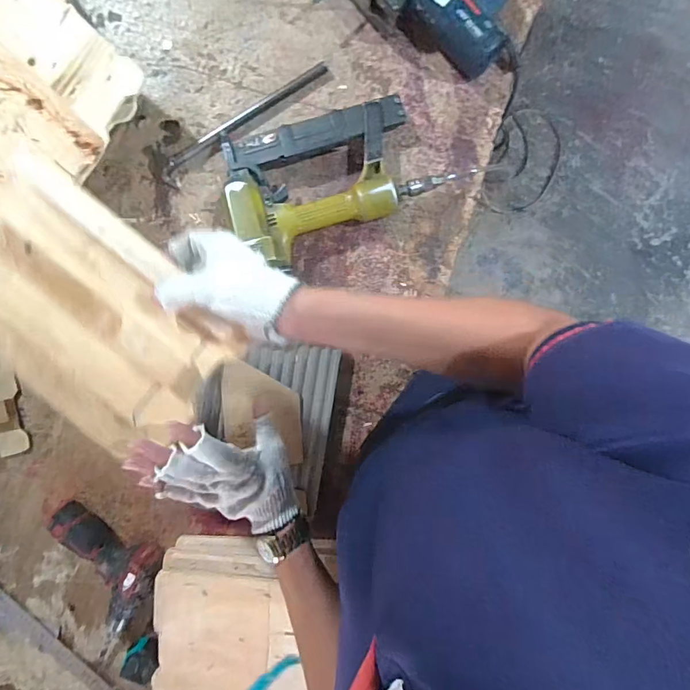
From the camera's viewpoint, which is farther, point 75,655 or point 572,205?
point 572,205

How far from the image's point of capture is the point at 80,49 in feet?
1.881

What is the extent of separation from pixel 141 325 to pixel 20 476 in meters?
0.543

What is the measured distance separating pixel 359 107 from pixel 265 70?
0.165m

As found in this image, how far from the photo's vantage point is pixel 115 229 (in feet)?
1.316

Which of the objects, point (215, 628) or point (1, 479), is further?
point (1, 479)

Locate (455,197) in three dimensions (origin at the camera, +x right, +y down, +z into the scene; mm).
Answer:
(169, -225, 663)

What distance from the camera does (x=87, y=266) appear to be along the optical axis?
41.8 centimetres

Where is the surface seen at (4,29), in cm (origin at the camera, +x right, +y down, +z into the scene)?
(-43.0, -39.9, 55.0)

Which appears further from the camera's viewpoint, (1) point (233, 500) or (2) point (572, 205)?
(2) point (572, 205)

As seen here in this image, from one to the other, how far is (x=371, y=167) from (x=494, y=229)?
0.841 metres

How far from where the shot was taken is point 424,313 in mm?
371

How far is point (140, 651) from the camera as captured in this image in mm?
716

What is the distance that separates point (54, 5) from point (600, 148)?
4.507ft

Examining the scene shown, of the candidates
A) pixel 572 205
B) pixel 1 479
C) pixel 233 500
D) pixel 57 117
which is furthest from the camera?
pixel 572 205

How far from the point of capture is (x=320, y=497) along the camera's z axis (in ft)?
2.225

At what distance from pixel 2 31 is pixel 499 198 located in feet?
3.968

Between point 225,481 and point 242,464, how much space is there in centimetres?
2.3

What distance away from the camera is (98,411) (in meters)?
0.433

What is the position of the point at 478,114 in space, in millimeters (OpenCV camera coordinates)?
(199, -343, 647)

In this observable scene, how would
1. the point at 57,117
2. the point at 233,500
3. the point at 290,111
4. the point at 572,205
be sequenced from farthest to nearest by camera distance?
the point at 572,205 > the point at 290,111 > the point at 57,117 > the point at 233,500

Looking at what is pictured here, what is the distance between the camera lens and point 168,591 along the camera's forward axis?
61.3 cm

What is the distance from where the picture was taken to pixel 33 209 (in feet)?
1.374
